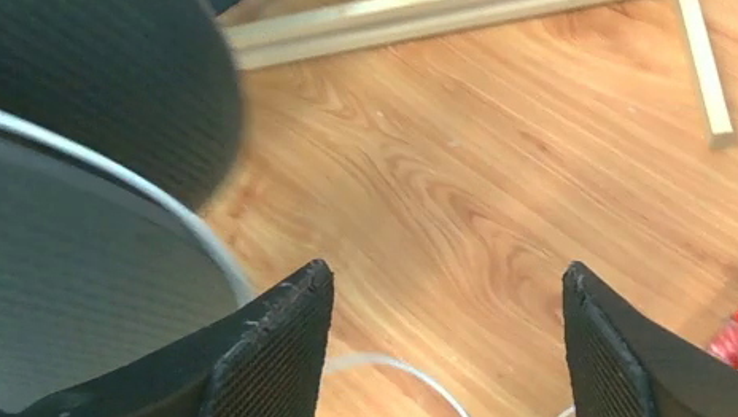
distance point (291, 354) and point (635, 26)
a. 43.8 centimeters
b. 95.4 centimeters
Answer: a. 43.8 centimeters
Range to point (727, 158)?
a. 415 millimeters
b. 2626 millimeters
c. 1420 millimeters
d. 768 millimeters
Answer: a. 415 millimeters
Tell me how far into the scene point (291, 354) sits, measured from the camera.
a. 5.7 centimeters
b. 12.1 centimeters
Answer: b. 12.1 centimeters
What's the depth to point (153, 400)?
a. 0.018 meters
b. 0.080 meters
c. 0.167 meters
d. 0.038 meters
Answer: b. 0.080 meters
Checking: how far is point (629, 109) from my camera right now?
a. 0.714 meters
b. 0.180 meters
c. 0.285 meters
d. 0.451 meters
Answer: d. 0.451 meters
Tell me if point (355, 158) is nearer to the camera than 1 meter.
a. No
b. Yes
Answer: b. Yes
